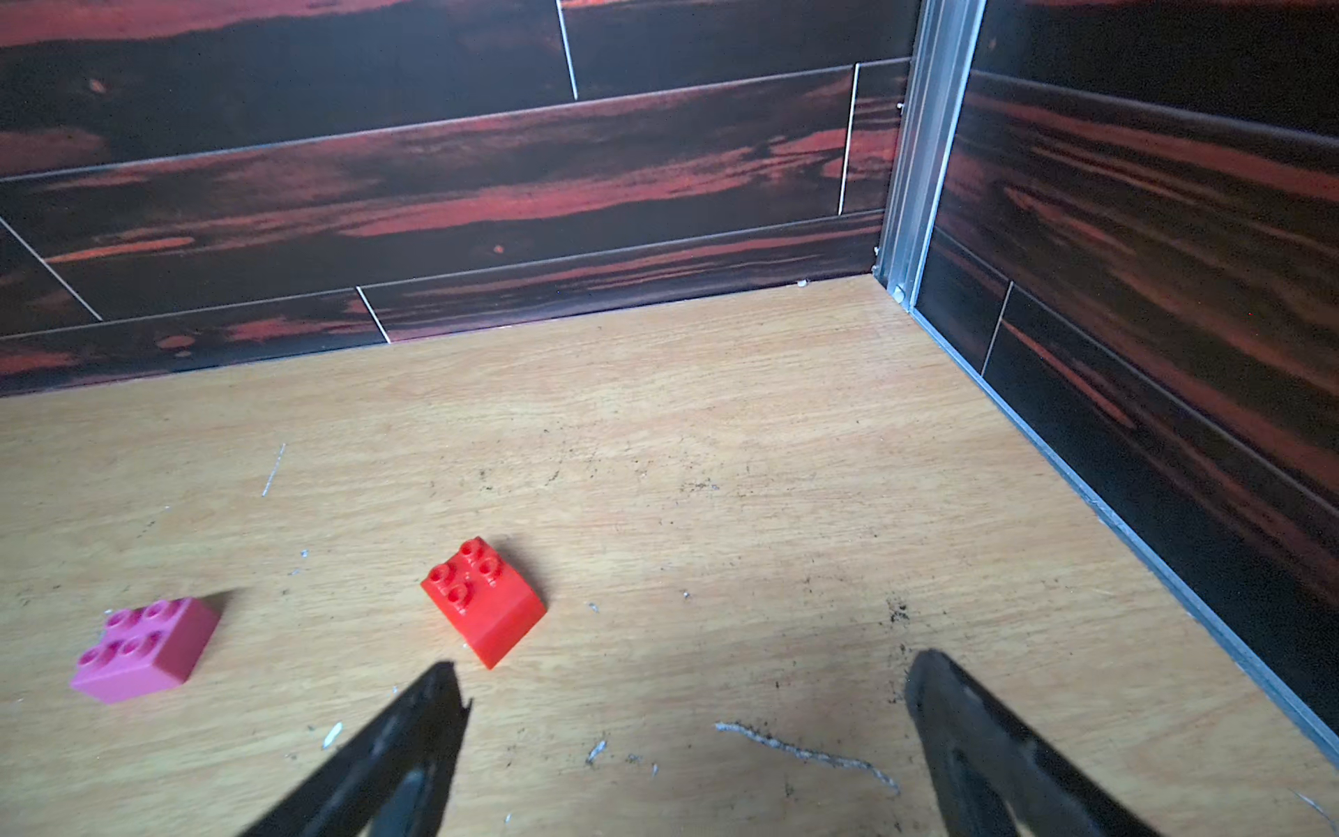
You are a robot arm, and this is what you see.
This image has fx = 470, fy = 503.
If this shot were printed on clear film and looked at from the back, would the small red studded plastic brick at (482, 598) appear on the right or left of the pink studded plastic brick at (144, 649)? left
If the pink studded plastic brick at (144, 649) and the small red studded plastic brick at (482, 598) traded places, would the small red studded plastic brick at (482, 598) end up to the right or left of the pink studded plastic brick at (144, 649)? left
